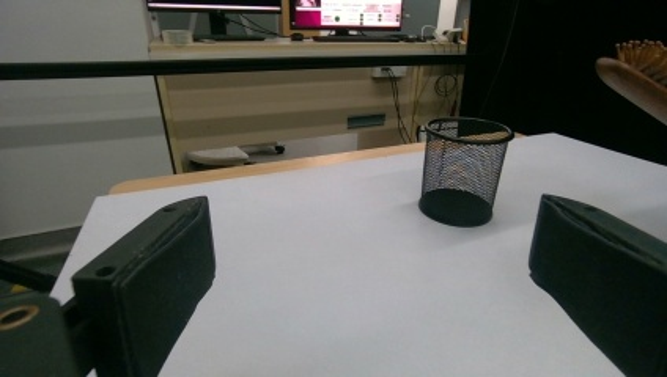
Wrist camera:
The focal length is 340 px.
Who's closer to the camera, pixel [372, 65] or pixel [552, 121]?
(A) pixel [552, 121]
(B) pixel [372, 65]
-> (B)
what is distance of pixel [125, 175] to the camera
(A) 0.7 m
(B) 1.3 m
-> (B)
How much larger is the depth of pixel [68, 173] than that of pixel [434, 236]?
(A) 0.3 m
(B) 0.5 m
(C) 0.9 m
(D) 1.6 m
-> (C)
the depth at pixel [469, 22]?
(A) 2.2 m
(B) 1.4 m
(C) 3.4 m
-> (B)
What distance is pixel [633, 115] from the camera at?
(A) 1.2 m
(B) 0.7 m
-> (A)
how far apart pixel [372, 65] and pixel [552, 121]
(A) 0.9 m
(B) 0.5 m
-> (A)
